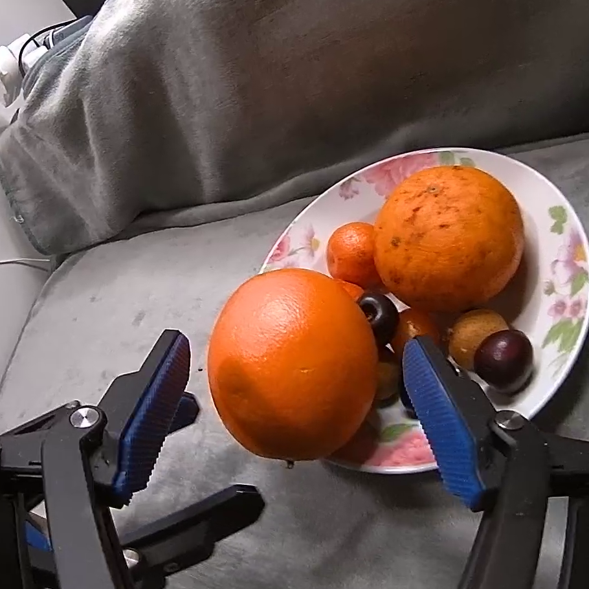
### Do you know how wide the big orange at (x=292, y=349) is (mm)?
60 millimeters

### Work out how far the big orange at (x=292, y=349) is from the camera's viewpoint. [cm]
12.3 centimeters

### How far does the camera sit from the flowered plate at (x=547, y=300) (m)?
0.146 meters

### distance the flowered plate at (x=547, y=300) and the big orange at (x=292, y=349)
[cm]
11.3 centimeters

